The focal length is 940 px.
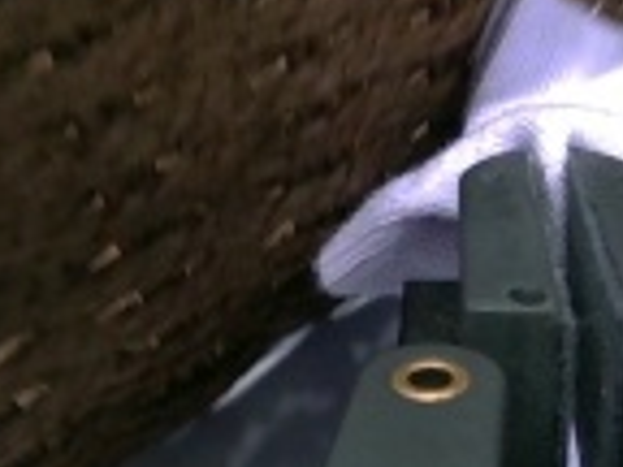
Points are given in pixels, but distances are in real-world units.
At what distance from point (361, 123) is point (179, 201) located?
0.100 feet

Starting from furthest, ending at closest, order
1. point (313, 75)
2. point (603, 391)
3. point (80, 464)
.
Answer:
point (80, 464) > point (313, 75) > point (603, 391)

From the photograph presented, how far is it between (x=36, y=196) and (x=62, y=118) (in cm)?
1.1

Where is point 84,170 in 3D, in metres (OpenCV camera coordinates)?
(-0.026, -0.007, 0.113)

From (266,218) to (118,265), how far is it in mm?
24

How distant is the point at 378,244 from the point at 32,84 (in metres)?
0.056

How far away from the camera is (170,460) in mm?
168

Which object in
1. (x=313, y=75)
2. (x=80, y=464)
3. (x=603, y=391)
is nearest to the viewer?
(x=603, y=391)

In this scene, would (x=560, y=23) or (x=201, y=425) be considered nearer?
(x=560, y=23)

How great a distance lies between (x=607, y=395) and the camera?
7.8cm

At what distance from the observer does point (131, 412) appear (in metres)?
0.154

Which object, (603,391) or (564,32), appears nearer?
(603,391)

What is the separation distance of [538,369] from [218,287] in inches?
3.01

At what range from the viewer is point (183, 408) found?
0.536ft

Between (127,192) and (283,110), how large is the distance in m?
0.023

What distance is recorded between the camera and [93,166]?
0.113 metres

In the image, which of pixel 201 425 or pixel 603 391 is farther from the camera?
pixel 201 425

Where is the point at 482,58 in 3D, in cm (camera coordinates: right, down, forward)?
(2.7, -2.8, 14.7)

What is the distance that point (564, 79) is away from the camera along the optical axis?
14.5 cm

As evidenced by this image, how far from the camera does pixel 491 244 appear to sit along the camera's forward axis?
3.42 inches

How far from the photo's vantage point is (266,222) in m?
0.142

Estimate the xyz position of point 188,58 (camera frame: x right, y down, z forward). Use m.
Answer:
(-0.014, -0.020, 0.110)

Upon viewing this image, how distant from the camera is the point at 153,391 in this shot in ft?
0.504
